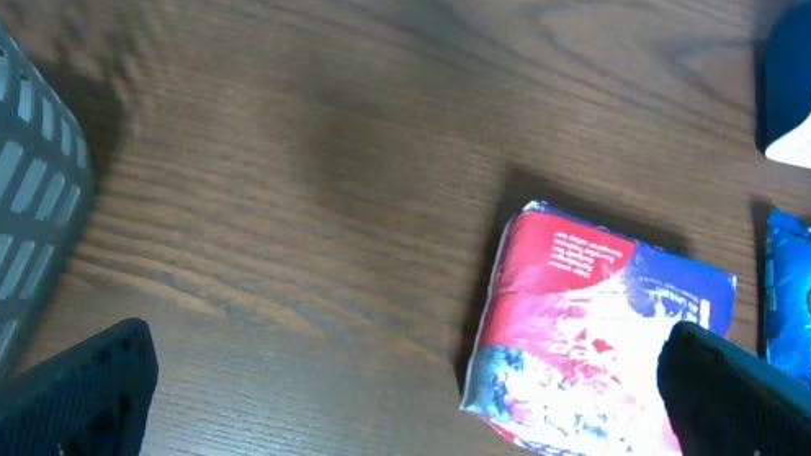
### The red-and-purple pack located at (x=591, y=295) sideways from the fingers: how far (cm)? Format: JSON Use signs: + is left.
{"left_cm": -9.8}

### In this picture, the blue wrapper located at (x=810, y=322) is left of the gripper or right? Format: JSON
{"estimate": "right"}

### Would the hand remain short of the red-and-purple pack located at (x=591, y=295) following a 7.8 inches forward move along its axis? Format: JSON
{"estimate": false}

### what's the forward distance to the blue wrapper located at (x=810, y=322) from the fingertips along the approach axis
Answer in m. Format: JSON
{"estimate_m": 0.179}

